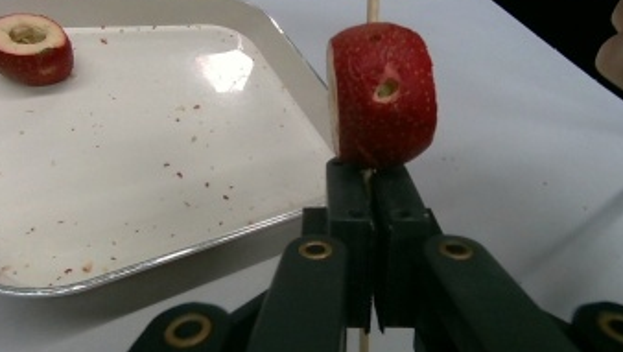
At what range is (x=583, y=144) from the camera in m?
0.29

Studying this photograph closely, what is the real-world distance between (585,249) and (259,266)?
17.8cm

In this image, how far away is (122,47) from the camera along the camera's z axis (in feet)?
0.65

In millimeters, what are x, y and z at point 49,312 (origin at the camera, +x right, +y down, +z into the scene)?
(-77, 40, 120)

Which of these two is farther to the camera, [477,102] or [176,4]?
[477,102]

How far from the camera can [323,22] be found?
0.28m

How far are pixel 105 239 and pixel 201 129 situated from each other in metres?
0.06

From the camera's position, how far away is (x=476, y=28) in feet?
1.22

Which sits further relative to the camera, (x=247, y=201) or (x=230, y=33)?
(x=230, y=33)

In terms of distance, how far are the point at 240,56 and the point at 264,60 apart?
14 mm

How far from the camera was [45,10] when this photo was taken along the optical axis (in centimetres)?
18.5

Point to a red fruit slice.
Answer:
(382, 96)

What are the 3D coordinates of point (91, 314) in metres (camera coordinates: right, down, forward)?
(-0.066, 0.042, 0.123)

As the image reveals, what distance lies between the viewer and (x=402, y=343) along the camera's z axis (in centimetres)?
14.6

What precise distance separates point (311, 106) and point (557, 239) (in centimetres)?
14.9

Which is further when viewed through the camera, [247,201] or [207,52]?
[207,52]

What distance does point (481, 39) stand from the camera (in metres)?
0.36

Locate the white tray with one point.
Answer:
(114, 247)

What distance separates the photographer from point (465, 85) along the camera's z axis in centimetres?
29.1
